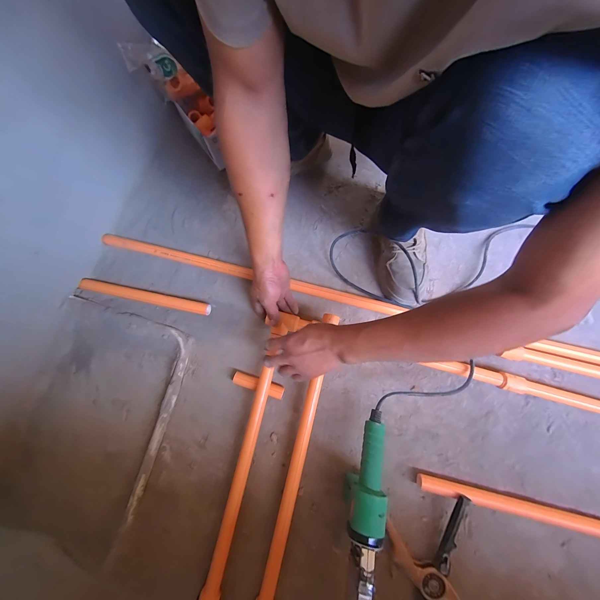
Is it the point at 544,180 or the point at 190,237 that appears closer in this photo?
the point at 544,180

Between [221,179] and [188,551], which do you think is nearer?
[188,551]

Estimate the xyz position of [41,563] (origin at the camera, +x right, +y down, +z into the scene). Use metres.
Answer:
(-0.458, 0.466, 0.446)

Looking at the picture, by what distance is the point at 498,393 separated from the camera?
527 mm

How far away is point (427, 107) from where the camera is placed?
7.62 inches

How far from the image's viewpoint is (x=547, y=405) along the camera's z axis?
52.1 centimetres

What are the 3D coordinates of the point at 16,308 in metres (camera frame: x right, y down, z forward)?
(-0.538, 0.017, 0.478)

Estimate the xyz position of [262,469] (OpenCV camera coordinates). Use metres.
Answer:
(-0.075, 0.338, 0.502)

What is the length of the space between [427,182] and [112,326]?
2.159 feet

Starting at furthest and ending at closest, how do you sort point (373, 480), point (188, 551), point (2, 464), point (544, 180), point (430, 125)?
point (2, 464), point (188, 551), point (373, 480), point (430, 125), point (544, 180)

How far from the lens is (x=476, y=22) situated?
0.14 metres

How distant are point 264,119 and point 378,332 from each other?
1.036ft

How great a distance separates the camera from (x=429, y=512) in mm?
474

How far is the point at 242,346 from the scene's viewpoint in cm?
56.5

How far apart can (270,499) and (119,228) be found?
71.3 cm

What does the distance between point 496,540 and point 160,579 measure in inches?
23.73

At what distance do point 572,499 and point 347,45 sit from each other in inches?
31.56

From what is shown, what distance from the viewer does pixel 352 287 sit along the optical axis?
599mm

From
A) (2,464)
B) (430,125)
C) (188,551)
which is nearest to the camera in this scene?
(430,125)

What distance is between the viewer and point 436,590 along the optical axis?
42.3cm

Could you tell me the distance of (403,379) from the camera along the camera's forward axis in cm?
54.2

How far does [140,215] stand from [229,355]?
0.45m
